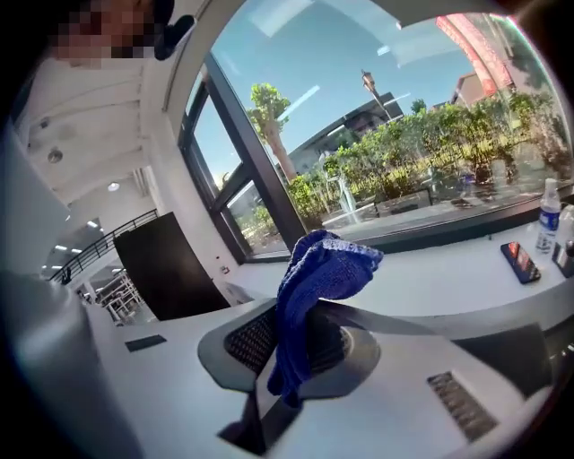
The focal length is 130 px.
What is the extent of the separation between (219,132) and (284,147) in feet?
2.04

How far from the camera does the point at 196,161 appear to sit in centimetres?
123.2

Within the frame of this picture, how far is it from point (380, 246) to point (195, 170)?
1.74m

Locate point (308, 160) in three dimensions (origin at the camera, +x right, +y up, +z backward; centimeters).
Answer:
(8.7, 35.3, -62.5)

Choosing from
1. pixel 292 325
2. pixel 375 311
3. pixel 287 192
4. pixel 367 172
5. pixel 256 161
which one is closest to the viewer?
pixel 292 325

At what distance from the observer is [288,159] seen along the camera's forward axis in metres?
0.68

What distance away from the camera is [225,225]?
1.42m

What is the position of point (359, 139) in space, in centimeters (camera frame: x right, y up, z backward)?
(27.5, 36.9, -45.1)

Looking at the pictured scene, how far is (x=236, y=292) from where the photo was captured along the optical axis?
3.840ft

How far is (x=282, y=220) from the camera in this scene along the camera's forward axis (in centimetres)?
72.5

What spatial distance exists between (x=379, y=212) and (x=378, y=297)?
36.2cm

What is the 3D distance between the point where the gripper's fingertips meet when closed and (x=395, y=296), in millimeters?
413

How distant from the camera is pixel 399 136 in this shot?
0.36 m

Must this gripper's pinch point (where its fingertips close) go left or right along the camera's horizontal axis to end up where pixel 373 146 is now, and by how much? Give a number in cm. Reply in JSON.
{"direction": "right", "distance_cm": 33.2}

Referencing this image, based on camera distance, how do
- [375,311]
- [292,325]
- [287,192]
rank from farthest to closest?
[287,192]
[375,311]
[292,325]

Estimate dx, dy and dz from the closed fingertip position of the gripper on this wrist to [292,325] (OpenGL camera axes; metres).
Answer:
(0.009, -0.014, 0.022)

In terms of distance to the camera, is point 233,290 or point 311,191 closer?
point 311,191

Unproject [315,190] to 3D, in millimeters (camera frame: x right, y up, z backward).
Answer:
(129, 212, -685)

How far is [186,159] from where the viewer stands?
1200 mm

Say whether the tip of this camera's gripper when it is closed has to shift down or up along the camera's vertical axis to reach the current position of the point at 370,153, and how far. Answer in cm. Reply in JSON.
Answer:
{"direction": "up", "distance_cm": 36.2}

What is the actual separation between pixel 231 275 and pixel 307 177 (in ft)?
3.74

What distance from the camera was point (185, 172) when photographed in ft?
3.96

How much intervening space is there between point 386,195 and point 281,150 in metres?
0.57

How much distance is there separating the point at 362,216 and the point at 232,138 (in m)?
0.82

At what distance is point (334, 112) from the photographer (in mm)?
445

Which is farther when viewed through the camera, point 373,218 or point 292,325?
point 373,218

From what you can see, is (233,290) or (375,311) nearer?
(375,311)
